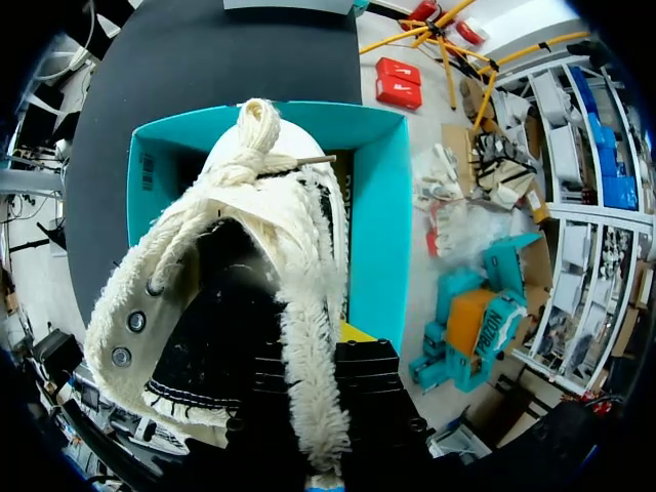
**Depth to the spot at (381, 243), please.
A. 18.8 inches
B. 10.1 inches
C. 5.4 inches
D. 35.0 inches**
B.

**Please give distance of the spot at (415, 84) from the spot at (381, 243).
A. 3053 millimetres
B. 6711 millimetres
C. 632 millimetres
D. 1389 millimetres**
D.

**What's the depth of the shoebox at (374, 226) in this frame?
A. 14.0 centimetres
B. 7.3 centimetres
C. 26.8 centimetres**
C.

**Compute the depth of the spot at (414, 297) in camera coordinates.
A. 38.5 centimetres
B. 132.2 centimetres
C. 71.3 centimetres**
B.

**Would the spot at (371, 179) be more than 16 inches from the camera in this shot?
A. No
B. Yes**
A.

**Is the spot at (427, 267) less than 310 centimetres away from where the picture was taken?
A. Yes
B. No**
A.

